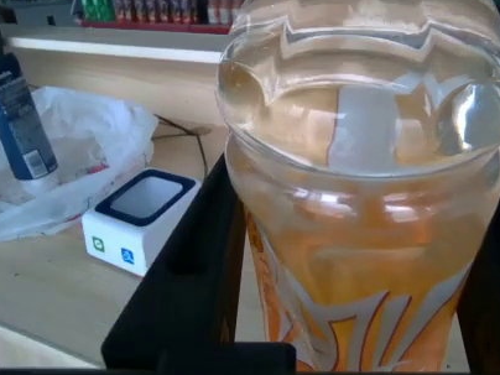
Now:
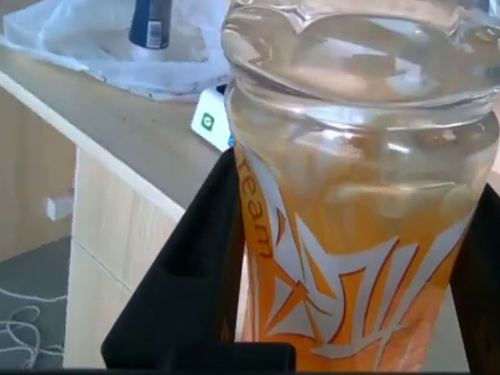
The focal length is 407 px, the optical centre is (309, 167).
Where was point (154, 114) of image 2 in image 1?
[48, 255]
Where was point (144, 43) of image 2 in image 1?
[30, 176]
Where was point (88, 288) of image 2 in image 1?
out of view
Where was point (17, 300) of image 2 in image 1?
out of view
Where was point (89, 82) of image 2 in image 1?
out of view
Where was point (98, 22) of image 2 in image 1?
out of view
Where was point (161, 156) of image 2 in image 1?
[54, 308]
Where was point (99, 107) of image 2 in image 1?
out of view
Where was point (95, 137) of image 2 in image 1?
out of view
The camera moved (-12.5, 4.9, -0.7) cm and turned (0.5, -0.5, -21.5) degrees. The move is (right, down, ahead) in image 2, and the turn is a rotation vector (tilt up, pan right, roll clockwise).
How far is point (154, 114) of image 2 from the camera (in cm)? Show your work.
Same point in image 1: (48, 255)
Lens distortion: small
Without the rotation = (48, 255) rotated by (-0.5, 0.5, 21.5) degrees = (38, 157)
Parallax in x = 38 - 154 = -116 px
Pixels from centre = 38 - 309 = -271 px
Depth = (focal length * move right - pixels from centre * move ahead) / parallax = (407 * (-12.5) - (-271) * (-0.7)) / (-116) = (-5087.5 - 189.7) / (-116) = -5277.2 / (-116) = 45.5 cm
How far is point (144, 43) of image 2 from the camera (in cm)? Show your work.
Same point in image 1: (30, 176)
Lens distortion: small
Without the rotation = (30, 176) rotated by (-0.5, 0.5, 21.5) degrees = (51, 78)
Parallax in x = 51 - 144 = -93 px
Pixels from centre = 51 - 309 = -258 px
Depth = (focal length * move right - pixels from centre * move ahead) / parallax = (407 * (-12.5) - (-258) * (-0.7)) / (-93) = (-5087.5 - 180.6) / (-93) = -5268.1 / (-93) = 56.6 cm
